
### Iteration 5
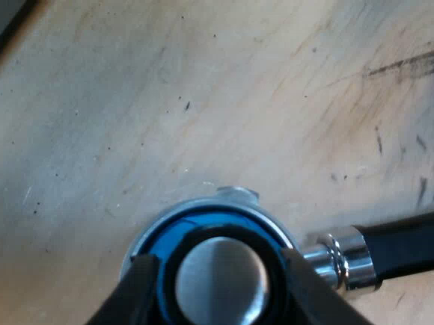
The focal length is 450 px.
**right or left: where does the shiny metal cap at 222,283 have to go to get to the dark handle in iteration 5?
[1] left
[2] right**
2

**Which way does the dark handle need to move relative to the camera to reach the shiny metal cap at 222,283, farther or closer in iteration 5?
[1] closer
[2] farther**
1


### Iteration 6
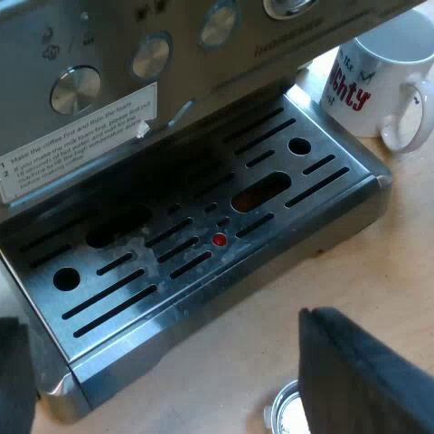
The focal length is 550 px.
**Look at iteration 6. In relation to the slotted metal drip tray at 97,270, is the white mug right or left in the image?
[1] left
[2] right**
2

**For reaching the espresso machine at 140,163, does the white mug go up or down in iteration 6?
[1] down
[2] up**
1

